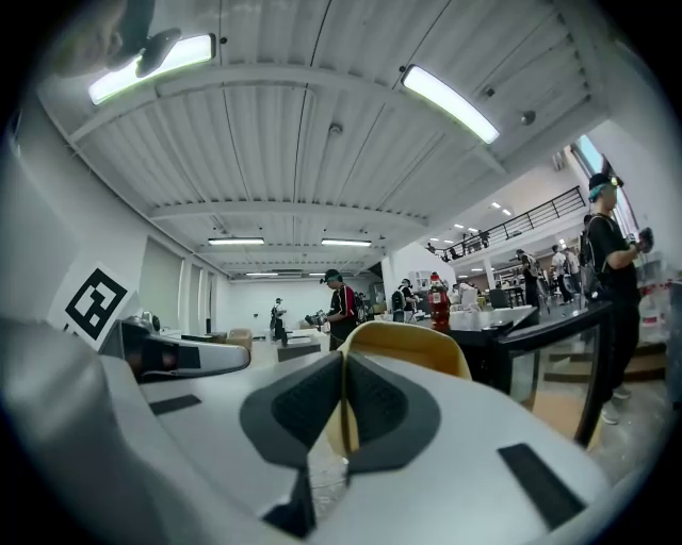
point (403, 243)–point (441, 175) distance (feet): 7.0
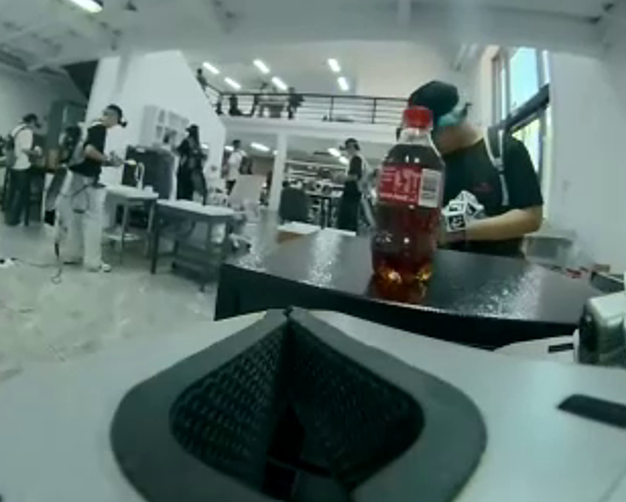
point (51, 31)–point (163, 21) distance (feet): 6.1
